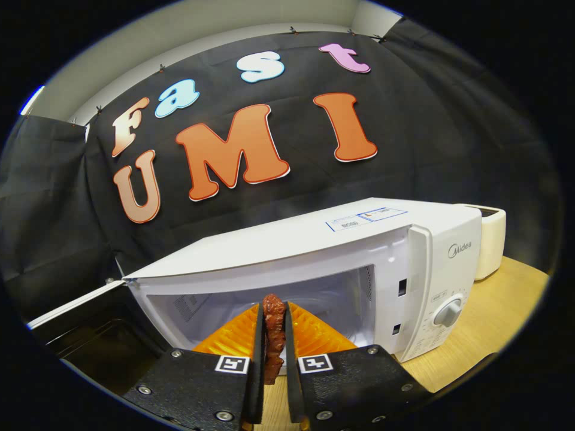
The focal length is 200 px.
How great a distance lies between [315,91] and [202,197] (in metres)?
0.580

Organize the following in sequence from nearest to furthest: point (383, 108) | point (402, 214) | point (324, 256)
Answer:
1. point (324, 256)
2. point (402, 214)
3. point (383, 108)

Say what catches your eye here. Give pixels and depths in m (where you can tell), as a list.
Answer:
- white appliance (489, 239)
- white microwave (306, 251): 0.143 m

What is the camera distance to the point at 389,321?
0.151 m

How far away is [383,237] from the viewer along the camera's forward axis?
139 mm

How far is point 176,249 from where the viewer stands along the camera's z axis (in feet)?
2.092

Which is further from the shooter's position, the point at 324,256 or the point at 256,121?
the point at 256,121

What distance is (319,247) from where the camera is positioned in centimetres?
14.4

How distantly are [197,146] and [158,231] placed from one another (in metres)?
0.401

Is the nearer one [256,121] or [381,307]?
[381,307]

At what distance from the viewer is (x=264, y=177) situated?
0.582 metres

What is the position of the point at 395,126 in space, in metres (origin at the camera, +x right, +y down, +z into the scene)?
(0.396, -0.365, 0.537)

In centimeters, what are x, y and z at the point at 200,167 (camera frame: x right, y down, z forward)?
(-29.1, -18.7, 58.2)

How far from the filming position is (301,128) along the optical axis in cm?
55.4

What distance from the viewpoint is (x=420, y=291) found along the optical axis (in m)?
0.126

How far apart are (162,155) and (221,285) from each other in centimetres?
68.4

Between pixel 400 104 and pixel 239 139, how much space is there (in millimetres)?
638

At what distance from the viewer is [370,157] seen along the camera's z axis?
56.1cm
